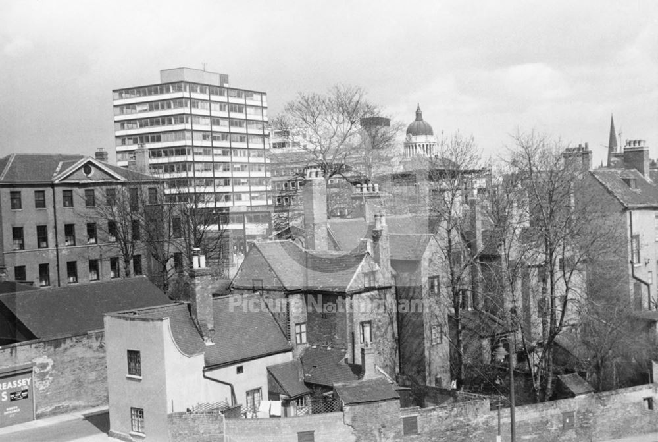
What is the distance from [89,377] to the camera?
1312 inches

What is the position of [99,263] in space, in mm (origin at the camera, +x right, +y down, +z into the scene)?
(-18979, 3540, 56344)

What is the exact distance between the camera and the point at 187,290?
53781 millimetres

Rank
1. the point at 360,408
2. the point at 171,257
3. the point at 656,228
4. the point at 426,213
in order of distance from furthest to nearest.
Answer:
1. the point at 171,257
2. the point at 656,228
3. the point at 426,213
4. the point at 360,408

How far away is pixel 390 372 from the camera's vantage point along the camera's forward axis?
1323 inches

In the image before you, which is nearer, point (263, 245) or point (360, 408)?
point (360, 408)

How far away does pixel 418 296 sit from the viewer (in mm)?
33938

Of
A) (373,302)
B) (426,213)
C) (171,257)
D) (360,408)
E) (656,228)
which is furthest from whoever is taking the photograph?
(171,257)

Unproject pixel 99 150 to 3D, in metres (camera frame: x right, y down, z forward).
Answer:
(-21.81, -6.68, 64.56)

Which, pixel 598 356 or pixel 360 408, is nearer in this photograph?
pixel 360 408

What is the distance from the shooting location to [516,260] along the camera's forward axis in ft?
117

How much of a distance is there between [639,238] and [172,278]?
36.0 meters

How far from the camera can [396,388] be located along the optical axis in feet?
98.3

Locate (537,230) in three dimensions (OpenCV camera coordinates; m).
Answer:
(10.24, 0.49, 33.47)

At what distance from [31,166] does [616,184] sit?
1721 inches

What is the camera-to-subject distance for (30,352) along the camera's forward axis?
31.3m

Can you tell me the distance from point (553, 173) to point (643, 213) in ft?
49.0

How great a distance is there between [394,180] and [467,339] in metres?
18.4

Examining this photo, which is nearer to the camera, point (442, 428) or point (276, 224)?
point (442, 428)

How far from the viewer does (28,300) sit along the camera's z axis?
34.3m

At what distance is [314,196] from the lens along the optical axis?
35375 millimetres

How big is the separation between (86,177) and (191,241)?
32.7 ft

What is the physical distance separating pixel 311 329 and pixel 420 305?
5.64 meters
